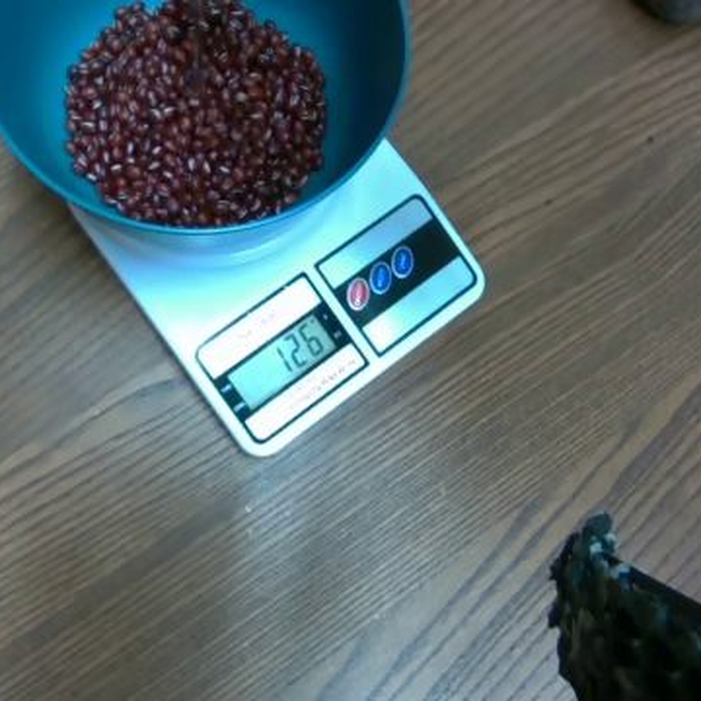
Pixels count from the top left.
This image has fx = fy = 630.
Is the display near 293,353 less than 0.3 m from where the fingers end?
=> Yes.
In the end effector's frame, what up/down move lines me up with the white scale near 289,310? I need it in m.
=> 0.044 m down.
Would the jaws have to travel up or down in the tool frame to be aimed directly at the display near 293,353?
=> Down.
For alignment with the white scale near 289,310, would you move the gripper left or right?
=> Right.
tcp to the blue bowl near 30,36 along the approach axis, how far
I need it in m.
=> About 0.222 m.
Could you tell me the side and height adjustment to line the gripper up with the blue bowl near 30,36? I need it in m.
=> 0.097 m to the left, 0.076 m up.
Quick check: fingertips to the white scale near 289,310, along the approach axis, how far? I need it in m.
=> About 0.212 m.
